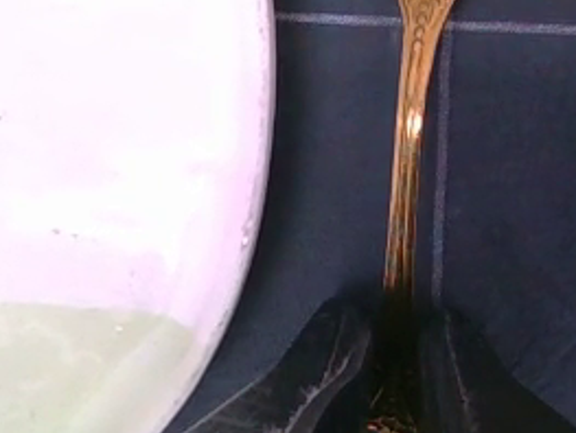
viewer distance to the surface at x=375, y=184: 13.9 cm.
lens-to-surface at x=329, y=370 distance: 10.7 cm.
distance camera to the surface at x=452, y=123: 13.3 cm.
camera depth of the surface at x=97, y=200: 14.5 cm.
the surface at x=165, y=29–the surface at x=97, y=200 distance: 3.1 cm.
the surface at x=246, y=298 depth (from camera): 15.1 cm.
